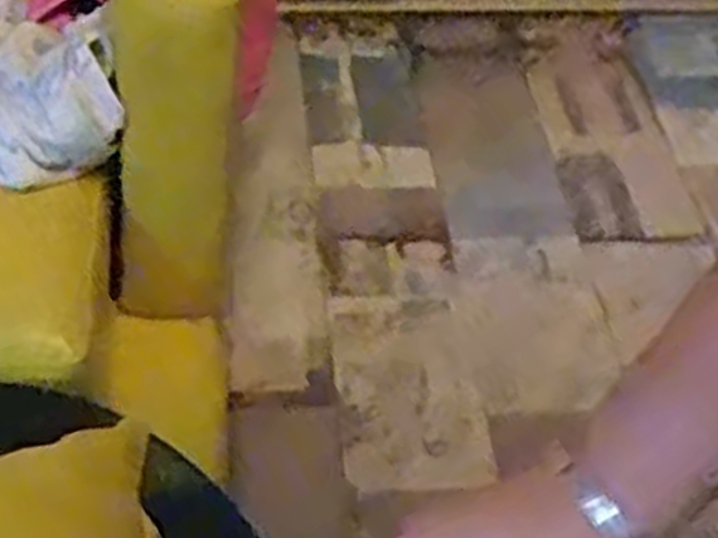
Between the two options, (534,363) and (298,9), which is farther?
(298,9)

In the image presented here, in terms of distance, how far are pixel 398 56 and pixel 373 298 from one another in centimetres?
43.6

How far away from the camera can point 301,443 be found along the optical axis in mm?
1199

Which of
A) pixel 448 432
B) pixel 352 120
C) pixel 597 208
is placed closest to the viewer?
pixel 448 432

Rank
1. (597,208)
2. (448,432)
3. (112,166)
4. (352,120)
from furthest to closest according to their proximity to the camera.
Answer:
(352,120) > (597,208) > (448,432) > (112,166)

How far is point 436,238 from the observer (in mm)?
1460

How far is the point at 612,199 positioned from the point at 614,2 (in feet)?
1.436

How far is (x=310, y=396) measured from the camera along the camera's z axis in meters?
1.230

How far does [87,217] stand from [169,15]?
192 millimetres

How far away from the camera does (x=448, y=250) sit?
1.449 metres

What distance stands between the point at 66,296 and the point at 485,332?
593 mm

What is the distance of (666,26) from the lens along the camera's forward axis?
5.745ft

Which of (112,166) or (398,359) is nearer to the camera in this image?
(112,166)

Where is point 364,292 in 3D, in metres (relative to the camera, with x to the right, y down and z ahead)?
(0.005, 0.028, 1.375)

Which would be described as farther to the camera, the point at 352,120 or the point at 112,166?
the point at 352,120

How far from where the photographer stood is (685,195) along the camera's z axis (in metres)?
1.528

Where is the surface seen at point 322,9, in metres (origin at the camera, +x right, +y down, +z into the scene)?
(-0.053, -0.368, 1.616)

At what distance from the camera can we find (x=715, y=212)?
5.012 ft

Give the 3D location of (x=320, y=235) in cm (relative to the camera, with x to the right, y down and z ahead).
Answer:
(-4.9, -4.3, 143.3)

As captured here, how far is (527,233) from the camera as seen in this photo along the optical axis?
146.8 cm

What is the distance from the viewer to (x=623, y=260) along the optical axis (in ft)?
4.717

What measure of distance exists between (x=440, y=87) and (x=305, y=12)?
22.1cm

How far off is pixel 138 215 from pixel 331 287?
47.9cm
